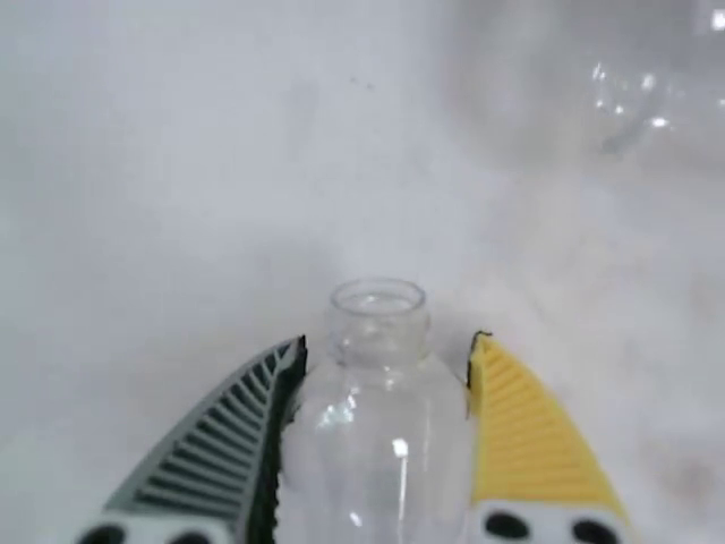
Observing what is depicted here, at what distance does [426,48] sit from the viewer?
0.375 feet

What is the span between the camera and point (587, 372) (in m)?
0.127

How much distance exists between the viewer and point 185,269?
0.134 m

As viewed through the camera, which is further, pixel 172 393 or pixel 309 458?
pixel 172 393

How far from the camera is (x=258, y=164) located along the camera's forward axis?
4.92 inches

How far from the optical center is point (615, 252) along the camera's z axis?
11.9 cm

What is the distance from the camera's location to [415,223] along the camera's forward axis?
124mm

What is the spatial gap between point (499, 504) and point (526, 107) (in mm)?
82

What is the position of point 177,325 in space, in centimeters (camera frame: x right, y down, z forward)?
(-5.0, 1.4, 13.8)

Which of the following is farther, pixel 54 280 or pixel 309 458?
pixel 54 280

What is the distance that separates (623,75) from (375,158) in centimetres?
5.6

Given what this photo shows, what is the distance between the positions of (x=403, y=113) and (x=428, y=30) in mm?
18

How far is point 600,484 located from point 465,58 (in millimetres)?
89

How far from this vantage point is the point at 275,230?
0.128 metres

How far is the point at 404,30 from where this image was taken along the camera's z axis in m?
0.114

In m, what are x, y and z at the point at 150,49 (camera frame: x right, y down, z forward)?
(-0.051, -0.053, 0.123)

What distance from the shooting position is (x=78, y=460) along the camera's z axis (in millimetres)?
151

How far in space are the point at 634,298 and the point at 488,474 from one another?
0.202ft

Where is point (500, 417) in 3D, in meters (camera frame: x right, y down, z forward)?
(0.027, 0.028, 0.101)

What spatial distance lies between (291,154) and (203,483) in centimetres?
7.5
